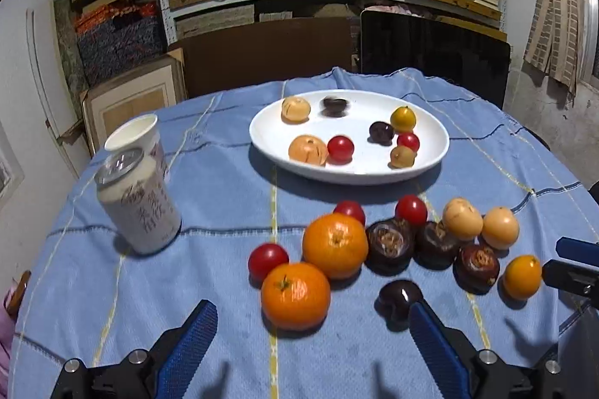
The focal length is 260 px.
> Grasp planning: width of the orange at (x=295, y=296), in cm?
4.3 cm
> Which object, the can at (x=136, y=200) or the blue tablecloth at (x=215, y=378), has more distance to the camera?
The can
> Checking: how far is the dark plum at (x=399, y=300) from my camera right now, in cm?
16.1 cm
